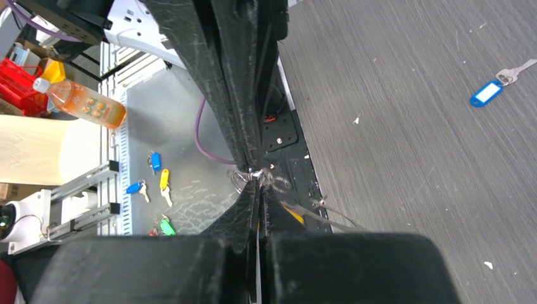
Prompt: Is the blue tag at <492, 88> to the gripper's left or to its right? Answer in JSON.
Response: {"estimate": "right"}

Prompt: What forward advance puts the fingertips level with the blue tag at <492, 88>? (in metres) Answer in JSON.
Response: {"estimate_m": 0.255}

